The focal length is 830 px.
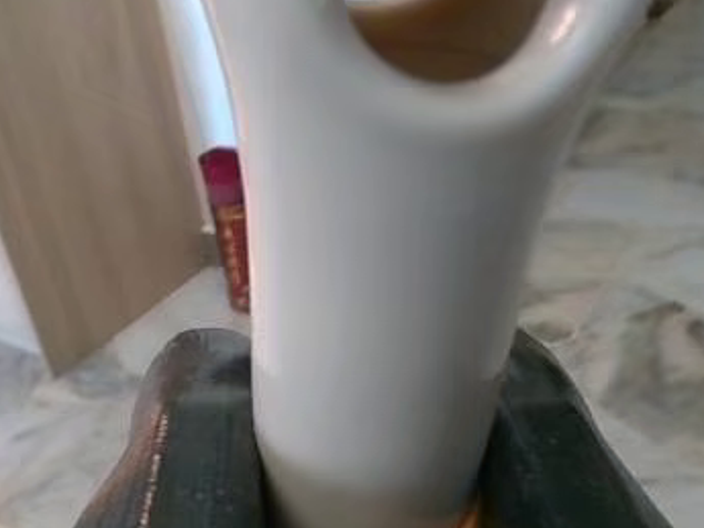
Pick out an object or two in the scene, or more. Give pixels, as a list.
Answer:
- broom handle (413, 235)

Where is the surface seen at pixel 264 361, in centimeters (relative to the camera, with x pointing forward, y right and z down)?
(6.5, -0.7, 0.8)

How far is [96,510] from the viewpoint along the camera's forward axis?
0.061 meters

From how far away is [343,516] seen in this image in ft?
0.218

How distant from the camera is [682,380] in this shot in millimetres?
1288

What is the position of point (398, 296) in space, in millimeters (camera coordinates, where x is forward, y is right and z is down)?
(58, 3, 2)

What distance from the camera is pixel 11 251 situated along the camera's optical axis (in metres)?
1.288

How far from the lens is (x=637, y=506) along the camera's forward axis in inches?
2.55

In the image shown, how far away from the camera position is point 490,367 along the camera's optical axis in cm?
6.4

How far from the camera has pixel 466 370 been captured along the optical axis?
0.204 ft

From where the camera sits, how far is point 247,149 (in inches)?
2.41
